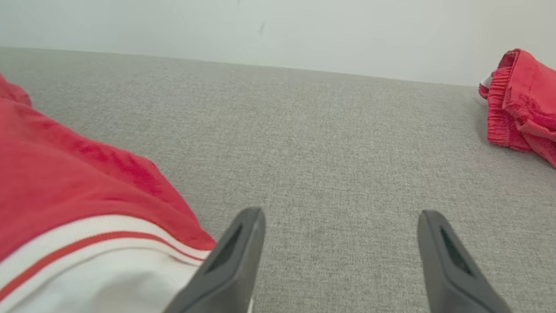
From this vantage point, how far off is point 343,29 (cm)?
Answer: 60.3
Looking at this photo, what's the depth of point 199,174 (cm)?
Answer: 25.1
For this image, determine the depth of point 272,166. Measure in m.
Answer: 0.259
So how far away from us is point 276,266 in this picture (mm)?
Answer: 192
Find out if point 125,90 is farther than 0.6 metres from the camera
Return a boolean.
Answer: False
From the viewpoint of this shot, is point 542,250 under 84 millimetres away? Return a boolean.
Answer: False
